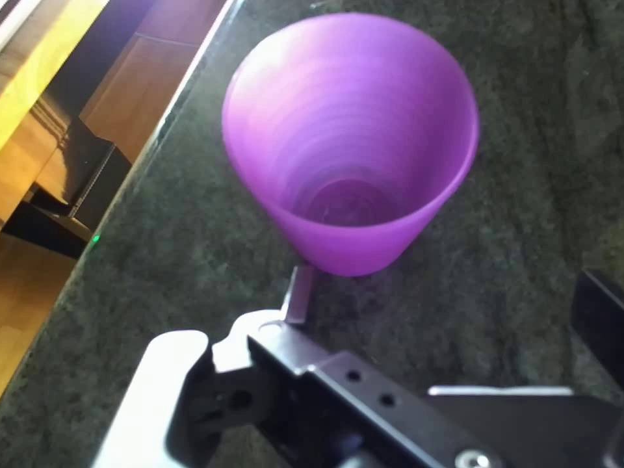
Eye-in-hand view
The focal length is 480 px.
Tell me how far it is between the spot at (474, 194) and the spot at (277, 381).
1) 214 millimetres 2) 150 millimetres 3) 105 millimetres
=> 2) 150 millimetres
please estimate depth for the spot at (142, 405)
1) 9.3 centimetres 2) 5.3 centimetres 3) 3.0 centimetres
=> 1) 9.3 centimetres
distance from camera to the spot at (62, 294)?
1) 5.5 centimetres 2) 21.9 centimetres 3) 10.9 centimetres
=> 2) 21.9 centimetres
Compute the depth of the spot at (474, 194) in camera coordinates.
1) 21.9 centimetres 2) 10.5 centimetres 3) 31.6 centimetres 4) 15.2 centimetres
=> 1) 21.9 centimetres
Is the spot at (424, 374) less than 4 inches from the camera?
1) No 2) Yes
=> 1) No
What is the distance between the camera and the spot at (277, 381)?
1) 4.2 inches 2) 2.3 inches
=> 1) 4.2 inches
